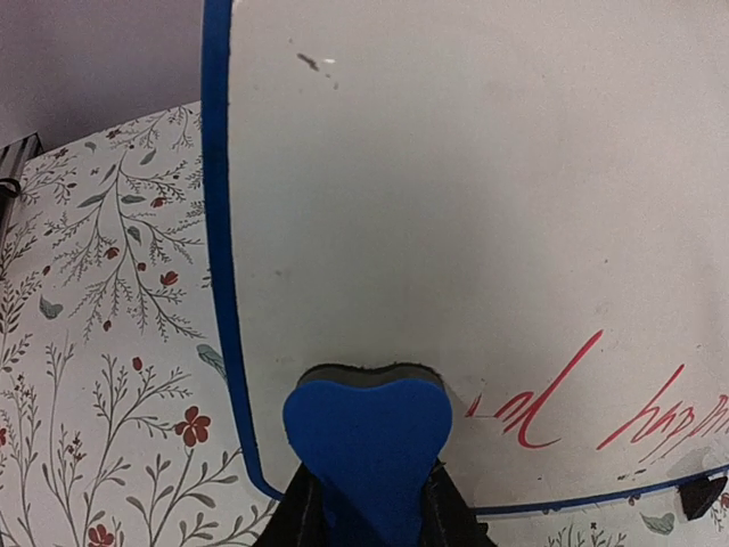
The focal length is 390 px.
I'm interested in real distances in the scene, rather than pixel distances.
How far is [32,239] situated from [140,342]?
0.519ft

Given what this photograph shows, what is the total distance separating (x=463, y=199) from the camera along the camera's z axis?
7.8cm

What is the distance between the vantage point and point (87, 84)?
0.33 m

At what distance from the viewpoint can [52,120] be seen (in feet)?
1.11

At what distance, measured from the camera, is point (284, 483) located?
12.7cm

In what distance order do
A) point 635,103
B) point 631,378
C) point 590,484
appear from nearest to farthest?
point 635,103 → point 631,378 → point 590,484

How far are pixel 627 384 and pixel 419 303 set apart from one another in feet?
0.26

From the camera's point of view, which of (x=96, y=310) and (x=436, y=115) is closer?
(x=436, y=115)

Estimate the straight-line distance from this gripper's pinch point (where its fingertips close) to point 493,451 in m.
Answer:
0.05

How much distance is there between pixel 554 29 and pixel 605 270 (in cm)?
5.8

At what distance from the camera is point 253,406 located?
10.8cm

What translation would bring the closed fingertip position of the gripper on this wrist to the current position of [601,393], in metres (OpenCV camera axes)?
(0.073, -0.014, 0.009)

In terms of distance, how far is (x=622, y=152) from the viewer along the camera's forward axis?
0.07m

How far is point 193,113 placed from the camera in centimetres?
36.1

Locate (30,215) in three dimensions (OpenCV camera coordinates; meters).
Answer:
(-0.291, -0.048, 0.246)

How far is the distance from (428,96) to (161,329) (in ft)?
0.64

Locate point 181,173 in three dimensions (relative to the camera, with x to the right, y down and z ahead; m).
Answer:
(-0.153, -0.081, 0.290)

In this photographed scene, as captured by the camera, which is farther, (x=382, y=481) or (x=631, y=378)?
(x=631, y=378)

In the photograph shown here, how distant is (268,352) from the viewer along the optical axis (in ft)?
0.32

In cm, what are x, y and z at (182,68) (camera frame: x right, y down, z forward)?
(-21.5, -23.7, 37.8)

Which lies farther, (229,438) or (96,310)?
(96,310)

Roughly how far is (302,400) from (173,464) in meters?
0.12

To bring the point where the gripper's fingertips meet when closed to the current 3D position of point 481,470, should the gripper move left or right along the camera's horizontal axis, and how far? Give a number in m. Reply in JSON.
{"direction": "right", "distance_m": 0.039}

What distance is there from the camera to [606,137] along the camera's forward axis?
0.07 metres

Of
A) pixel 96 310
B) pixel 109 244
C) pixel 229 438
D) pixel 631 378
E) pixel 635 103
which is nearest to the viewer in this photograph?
pixel 635 103

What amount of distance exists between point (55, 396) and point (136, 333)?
6.3 centimetres

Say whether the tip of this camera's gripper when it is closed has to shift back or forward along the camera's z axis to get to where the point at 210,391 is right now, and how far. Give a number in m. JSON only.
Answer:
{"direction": "forward", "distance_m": 0.085}
